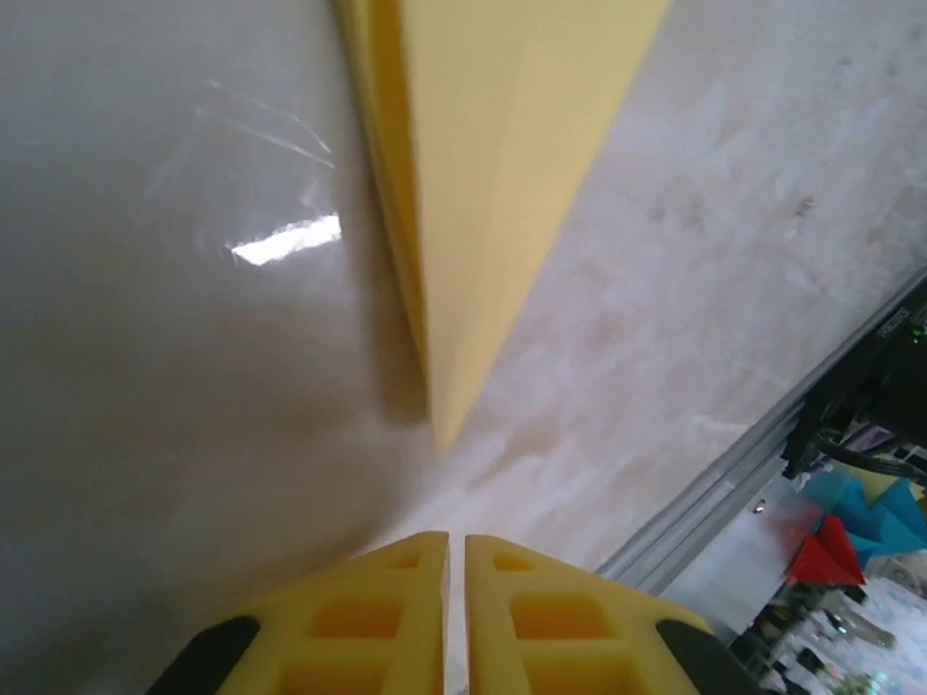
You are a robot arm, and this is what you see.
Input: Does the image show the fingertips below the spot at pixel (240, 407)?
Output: Yes.
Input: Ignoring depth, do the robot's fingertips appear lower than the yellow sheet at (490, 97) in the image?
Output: Yes.
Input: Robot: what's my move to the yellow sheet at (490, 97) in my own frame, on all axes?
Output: About 3 millimetres to the right, 70 millimetres up and 1 millimetre forward.
